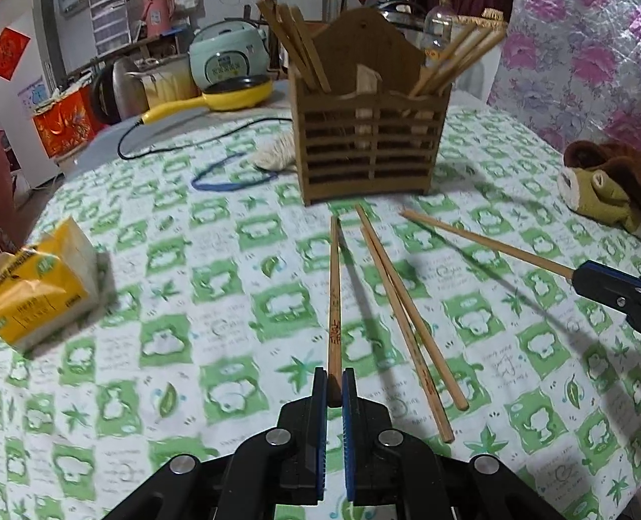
estimated depth of the spot at (x=220, y=424) (cm) = 16.4
the spot at (x=270, y=311) depth (cm) = 22.2
far object the spot at (x=389, y=241) vs the spot at (x=287, y=464) = spot at (x=389, y=241)
the spot at (x=129, y=376) camera depth (cm) = 18.3
the spot at (x=471, y=417) camera range (cm) = 16.2
